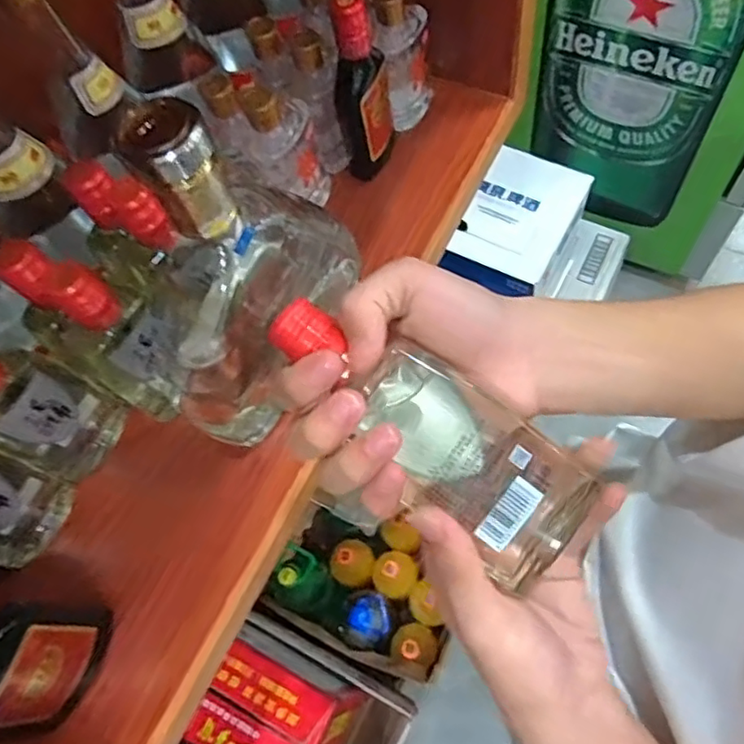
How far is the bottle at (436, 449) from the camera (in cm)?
27.5
